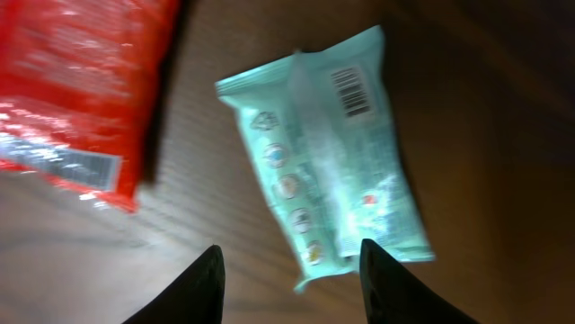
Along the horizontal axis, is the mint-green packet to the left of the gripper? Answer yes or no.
No.
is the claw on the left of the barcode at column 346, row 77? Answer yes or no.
Yes.
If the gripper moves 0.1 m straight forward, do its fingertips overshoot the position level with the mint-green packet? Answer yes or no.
Yes.
